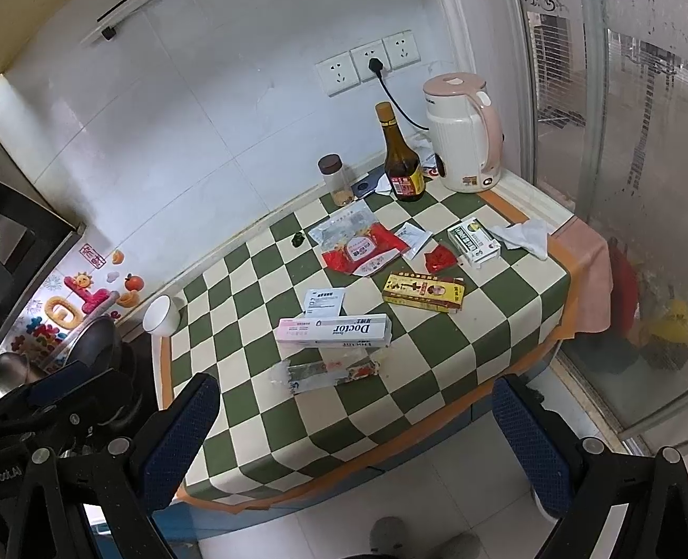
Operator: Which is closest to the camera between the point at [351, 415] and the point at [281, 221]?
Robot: point at [351, 415]
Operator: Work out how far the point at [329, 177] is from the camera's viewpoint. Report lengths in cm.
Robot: 74.6
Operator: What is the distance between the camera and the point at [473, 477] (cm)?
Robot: 101.1
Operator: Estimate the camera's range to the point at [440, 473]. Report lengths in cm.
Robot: 106.8
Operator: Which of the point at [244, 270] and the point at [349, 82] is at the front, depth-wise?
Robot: point at [349, 82]
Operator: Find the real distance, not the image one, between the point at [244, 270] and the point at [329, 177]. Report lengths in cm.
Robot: 30.4
